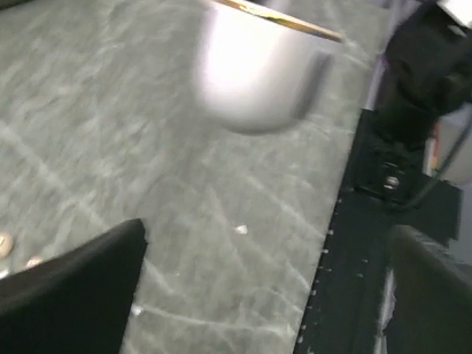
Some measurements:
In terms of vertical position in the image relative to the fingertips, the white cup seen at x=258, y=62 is further up.
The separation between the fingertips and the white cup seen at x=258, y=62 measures 6.8cm.
